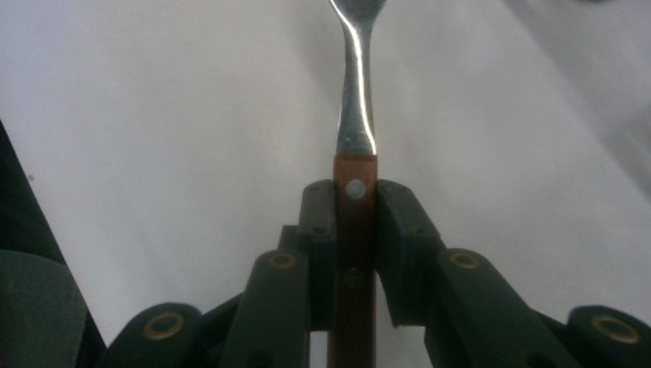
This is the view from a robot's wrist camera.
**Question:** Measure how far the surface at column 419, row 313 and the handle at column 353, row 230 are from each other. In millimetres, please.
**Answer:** Approx. 25 millimetres

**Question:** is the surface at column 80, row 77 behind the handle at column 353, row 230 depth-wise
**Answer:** Yes

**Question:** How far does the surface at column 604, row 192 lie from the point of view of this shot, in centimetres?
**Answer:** Approx. 12.8 centimetres

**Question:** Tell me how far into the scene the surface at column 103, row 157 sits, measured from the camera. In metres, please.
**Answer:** Approx. 0.155 metres

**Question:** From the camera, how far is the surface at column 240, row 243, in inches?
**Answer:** Approx. 5.6 inches

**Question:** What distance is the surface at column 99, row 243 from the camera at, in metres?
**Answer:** Approx. 0.150 metres

